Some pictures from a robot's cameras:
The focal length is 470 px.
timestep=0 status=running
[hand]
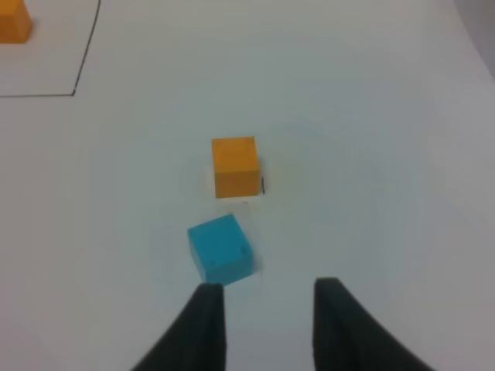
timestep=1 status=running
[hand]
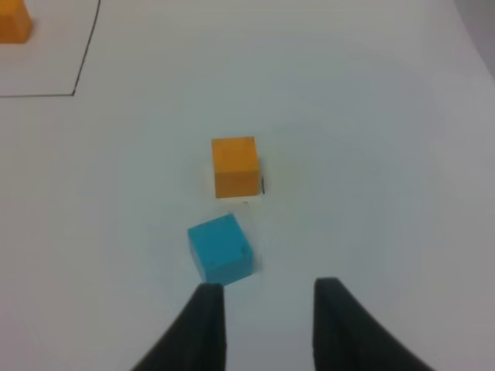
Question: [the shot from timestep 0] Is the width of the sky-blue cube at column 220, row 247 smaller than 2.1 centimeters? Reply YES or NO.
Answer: NO

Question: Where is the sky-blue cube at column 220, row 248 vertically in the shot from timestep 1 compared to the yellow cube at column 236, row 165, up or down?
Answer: down

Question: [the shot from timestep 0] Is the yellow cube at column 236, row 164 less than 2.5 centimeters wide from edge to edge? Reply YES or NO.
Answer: NO

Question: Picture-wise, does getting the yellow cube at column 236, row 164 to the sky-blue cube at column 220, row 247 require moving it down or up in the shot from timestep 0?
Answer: down

